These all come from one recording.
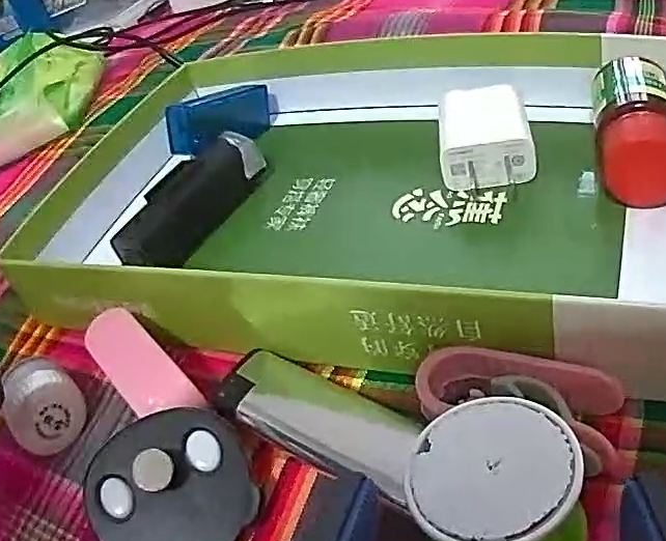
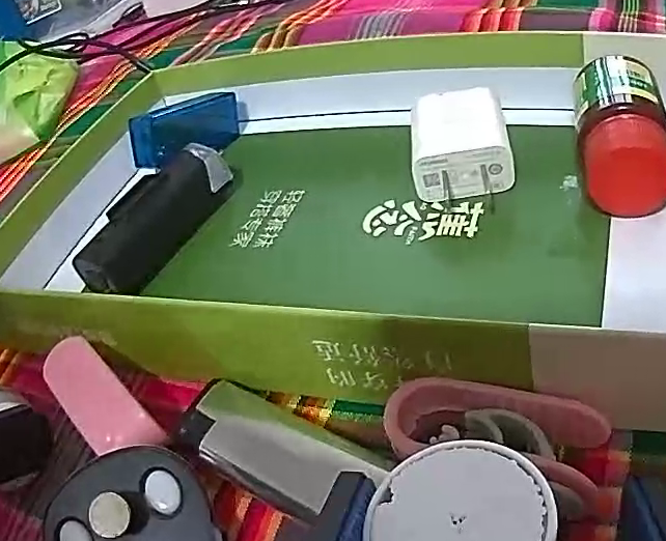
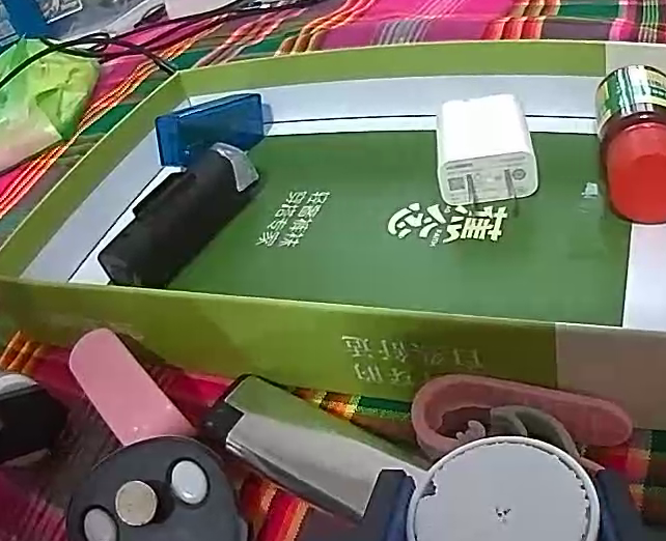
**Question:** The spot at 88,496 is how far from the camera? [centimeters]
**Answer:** 14

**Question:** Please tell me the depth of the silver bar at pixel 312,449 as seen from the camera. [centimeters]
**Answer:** 15

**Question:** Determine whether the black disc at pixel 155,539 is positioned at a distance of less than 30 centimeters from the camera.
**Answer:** yes

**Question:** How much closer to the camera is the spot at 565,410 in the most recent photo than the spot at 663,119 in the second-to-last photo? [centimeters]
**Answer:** 4

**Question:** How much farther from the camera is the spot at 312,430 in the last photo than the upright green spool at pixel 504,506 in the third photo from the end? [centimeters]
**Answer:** 5

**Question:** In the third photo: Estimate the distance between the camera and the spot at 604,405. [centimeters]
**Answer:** 12

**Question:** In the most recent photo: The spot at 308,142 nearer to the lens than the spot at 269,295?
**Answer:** no

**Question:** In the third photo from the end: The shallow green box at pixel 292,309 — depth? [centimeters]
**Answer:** 17

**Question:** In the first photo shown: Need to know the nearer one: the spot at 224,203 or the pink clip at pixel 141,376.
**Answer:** pink clip at pixel 141,376

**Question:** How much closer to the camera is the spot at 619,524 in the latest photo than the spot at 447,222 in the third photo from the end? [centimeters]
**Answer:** 12

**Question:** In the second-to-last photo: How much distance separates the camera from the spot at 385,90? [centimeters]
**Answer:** 26

